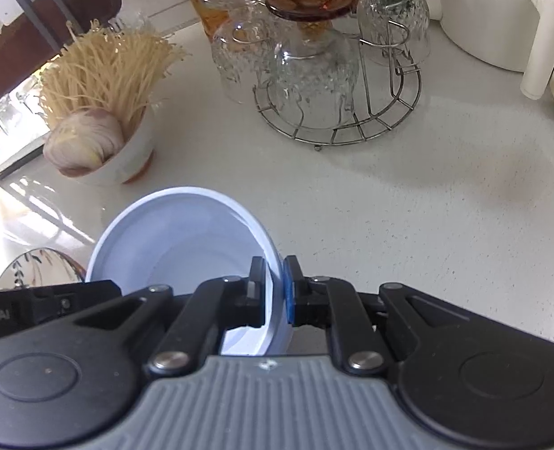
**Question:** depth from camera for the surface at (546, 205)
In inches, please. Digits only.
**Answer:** 8.1

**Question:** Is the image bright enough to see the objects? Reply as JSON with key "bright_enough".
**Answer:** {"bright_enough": true}

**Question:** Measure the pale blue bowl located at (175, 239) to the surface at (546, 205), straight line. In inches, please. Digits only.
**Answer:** 11.0

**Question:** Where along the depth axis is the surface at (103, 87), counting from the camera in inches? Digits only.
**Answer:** 10.3

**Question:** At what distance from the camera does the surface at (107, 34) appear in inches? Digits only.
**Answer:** 10.5

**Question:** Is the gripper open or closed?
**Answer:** The gripper is closed on the rim of a bowl.

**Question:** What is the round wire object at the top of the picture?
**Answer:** A metal wire rack holding glasses

